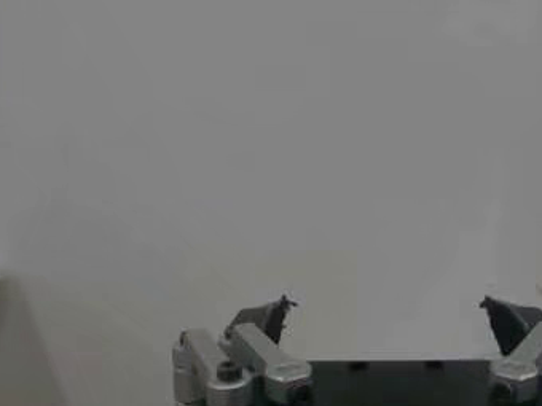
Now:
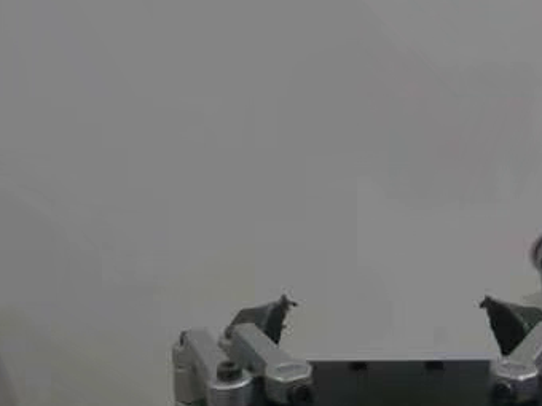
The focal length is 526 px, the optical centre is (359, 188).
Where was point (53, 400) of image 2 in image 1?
[88, 365]
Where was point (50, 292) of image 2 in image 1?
[83, 260]
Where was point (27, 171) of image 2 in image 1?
[59, 140]
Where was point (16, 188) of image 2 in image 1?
[49, 157]
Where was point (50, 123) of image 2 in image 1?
[80, 92]
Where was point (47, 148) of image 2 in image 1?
[77, 117]
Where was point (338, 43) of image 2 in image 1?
[370, 8]
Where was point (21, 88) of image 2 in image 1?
[51, 56]
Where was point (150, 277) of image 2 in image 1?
[181, 246]
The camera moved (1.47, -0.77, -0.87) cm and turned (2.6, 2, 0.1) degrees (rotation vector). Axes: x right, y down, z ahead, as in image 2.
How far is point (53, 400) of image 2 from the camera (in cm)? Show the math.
Same point in image 1: (88, 365)
Lens distortion: small
Corrected for the turn = (88, 365) rotated by (-2.6, -2, -0.1) degrees = (60, 396)
Disparity in x = 60 - 53 = 7 px, too small to triangulate
Estimated depth ≈ 65.9 cm
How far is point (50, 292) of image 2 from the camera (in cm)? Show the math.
Same point in image 1: (83, 260)
Lens distortion: small
Corrected for the turn = (83, 260) rotated by (-2.6, -2, -0.1) degrees = (57, 287)
Disparity in x = 57 - 50 = 7 px, too small to triangulate
Estimated depth ≈ 63.8 cm
